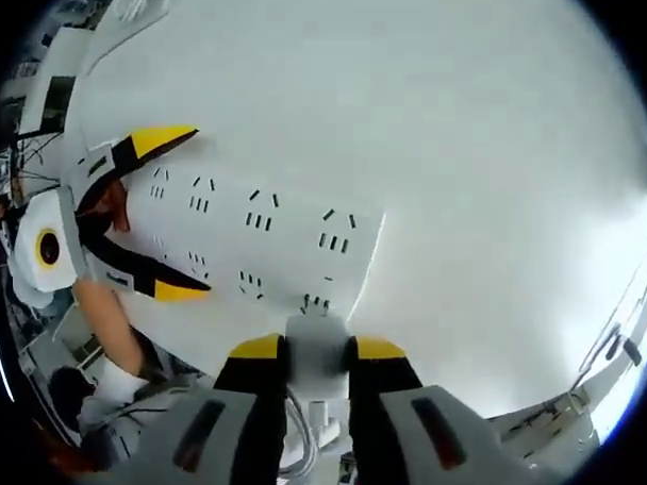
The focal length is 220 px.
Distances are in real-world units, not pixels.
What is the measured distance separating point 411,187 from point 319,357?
117 millimetres

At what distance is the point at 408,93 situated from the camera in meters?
0.118

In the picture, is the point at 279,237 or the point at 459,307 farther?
the point at 459,307

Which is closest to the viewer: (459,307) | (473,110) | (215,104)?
(473,110)

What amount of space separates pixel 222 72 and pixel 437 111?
0.163 m

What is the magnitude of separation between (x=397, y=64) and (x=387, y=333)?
209 mm

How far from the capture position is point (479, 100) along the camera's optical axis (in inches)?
4.26

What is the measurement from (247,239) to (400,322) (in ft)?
0.447

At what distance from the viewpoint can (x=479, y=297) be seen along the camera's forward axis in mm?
154

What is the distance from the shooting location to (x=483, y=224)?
0.449 feet

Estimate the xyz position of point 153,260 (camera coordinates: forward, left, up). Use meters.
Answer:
(0.167, 0.159, -0.017)

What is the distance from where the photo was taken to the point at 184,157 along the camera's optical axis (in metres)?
0.153

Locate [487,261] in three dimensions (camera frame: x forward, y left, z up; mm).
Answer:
(144, -131, -15)

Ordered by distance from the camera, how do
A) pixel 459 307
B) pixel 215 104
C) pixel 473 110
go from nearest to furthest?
pixel 473 110
pixel 215 104
pixel 459 307

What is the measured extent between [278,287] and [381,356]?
0.086 metres

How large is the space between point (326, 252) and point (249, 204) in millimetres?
57

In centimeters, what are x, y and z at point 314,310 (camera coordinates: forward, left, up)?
(14.9, 0.6, -4.6)

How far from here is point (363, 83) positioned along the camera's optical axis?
0.120 metres

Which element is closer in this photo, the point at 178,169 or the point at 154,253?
the point at 178,169

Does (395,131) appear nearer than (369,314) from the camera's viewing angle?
Yes

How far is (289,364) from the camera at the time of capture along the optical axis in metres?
0.102

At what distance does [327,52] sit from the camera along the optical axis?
11.5 centimetres

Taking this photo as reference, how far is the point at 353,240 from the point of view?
13.3 centimetres
